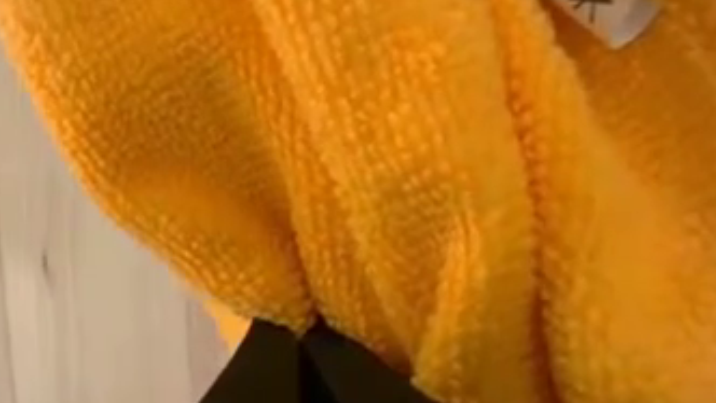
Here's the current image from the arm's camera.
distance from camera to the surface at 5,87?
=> The range from the camera to the surface at 5,87 is 18.8 cm.
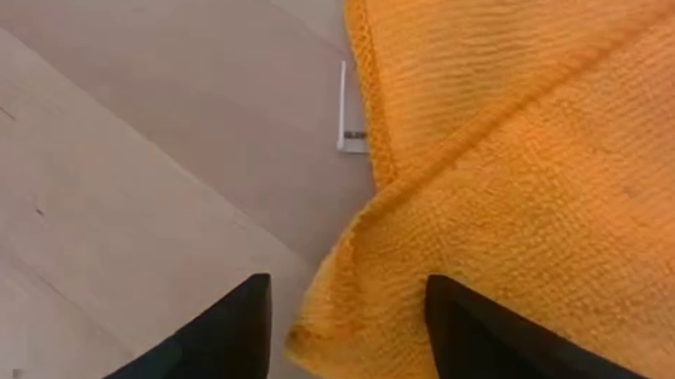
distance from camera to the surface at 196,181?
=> The range from the camera to the surface at 196,181 is 11.5 cm.
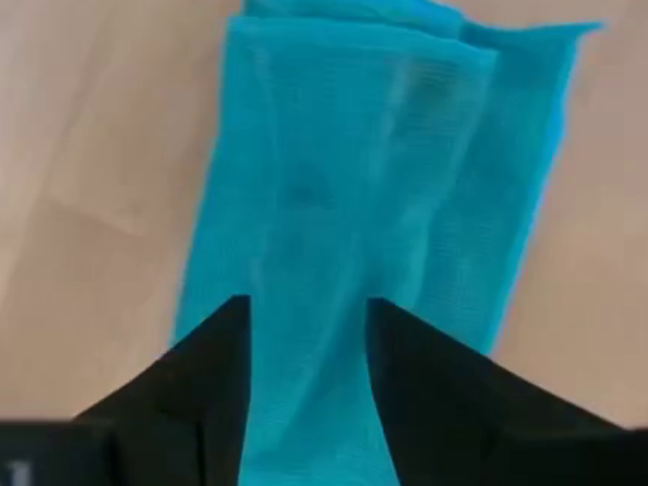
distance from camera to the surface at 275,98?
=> The range from the camera to the surface at 275,98 is 13.8 cm.
